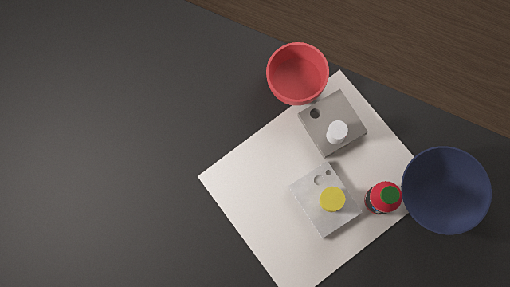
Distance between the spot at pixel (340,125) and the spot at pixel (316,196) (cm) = 14.2
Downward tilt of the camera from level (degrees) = 78
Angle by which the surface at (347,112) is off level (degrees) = 0
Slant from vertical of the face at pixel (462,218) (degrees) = 43
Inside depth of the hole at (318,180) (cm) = 0.4
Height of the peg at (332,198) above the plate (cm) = 3.6
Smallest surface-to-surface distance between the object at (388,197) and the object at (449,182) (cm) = 0.5
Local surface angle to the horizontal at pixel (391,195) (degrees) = 0
